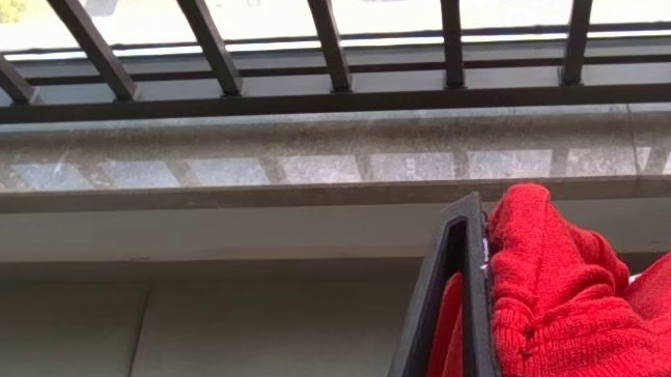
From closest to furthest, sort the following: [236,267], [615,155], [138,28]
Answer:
[615,155] < [138,28] < [236,267]

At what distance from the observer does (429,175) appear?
0.768m

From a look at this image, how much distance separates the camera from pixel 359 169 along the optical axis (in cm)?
79.3

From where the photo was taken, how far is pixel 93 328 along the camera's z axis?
41.99 inches

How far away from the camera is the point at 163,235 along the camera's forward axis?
948 millimetres

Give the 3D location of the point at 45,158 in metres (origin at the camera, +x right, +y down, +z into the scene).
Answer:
(-0.353, -0.034, 0.896)

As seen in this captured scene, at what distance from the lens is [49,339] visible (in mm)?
1073

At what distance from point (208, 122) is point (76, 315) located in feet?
1.382

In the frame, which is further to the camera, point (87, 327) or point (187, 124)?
point (87, 327)

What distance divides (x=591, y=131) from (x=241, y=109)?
408mm

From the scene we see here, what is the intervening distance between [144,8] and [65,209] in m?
0.265

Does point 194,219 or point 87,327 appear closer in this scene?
point 194,219

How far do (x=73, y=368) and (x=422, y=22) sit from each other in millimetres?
712

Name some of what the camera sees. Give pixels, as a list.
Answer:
- red garment (589, 319)

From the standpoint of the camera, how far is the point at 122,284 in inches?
43.22

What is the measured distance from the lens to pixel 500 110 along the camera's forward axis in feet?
2.626

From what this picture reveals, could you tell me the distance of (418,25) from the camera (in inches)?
31.16

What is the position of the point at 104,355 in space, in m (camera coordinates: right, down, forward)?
(-0.338, 0.250, 1.039)
